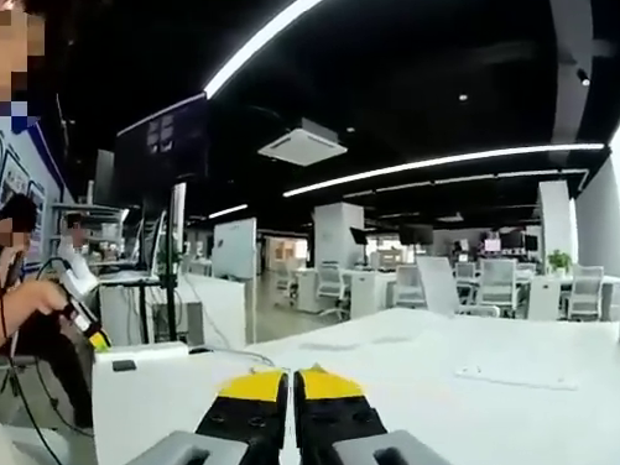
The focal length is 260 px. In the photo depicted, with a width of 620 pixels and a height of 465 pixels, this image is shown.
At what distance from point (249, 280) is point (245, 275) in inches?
3.07

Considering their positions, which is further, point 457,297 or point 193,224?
point 193,224

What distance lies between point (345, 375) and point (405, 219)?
16.420 feet

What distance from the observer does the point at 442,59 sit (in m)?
1.882

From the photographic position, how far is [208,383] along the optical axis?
37.5 centimetres

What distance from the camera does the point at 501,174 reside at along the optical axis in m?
4.006

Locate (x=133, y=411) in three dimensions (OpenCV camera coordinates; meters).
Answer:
(-0.248, 0.251, 0.240)

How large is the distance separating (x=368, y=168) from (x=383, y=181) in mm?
515

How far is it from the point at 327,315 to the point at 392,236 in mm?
2057

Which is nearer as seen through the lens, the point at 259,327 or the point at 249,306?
the point at 249,306

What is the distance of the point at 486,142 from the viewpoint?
10.621 ft

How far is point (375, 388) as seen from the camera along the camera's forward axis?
0.386m

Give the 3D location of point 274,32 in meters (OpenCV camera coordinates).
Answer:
(-0.218, -1.438, 1.447)

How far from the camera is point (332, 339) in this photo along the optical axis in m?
0.683

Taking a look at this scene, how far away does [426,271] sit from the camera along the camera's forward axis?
1343 millimetres

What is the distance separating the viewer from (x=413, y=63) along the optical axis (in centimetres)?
202.9

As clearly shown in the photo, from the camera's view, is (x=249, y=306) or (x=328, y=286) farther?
(x=328, y=286)
